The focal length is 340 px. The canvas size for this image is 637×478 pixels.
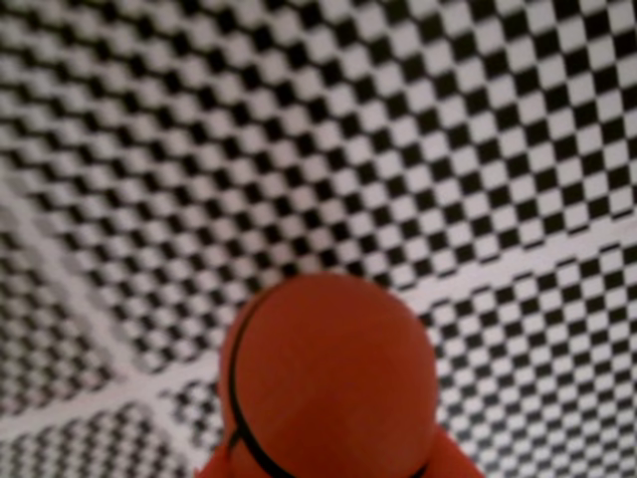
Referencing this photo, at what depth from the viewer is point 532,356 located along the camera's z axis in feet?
0.418

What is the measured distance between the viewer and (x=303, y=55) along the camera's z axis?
95 mm

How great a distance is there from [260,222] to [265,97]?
0.037 metres

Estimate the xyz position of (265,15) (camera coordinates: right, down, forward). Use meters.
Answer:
(-0.014, -0.061, 0.092)

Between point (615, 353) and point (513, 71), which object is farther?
point (615, 353)

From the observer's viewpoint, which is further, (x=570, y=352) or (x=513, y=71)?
(x=570, y=352)

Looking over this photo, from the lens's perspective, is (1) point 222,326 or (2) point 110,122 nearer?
(2) point 110,122

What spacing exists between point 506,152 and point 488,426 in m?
0.108

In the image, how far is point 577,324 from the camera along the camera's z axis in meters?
0.122

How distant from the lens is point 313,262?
0.382 ft

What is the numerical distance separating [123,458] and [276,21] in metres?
0.177

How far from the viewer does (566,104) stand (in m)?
0.098

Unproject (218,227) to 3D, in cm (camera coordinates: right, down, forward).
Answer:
(-3.2, -0.5, 11.2)

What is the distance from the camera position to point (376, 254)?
11.5cm

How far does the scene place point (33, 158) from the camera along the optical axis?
4.16 inches

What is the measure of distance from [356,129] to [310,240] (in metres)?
0.037

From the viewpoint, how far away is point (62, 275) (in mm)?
119

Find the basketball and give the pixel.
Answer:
(332,383)
